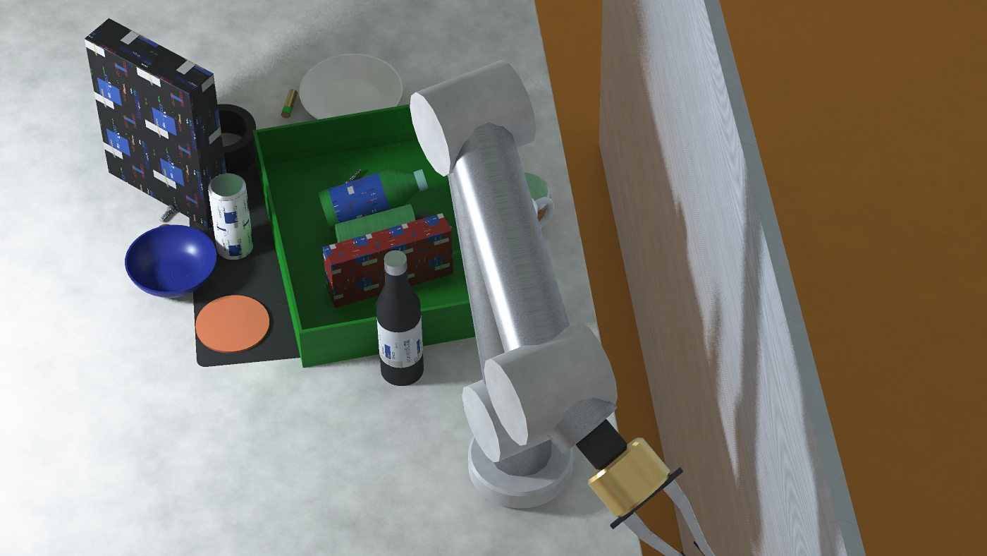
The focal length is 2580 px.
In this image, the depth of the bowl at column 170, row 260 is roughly 372 cm.
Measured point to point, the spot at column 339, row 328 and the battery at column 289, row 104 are 51 cm apart.
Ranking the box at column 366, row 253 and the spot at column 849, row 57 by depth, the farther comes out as the spot at column 849, row 57.
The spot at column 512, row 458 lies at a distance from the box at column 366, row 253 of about 40 cm.
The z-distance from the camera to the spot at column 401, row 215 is 368 cm.
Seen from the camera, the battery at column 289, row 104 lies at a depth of 391 cm.
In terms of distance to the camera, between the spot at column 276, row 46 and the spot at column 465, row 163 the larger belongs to the spot at column 276, row 46.
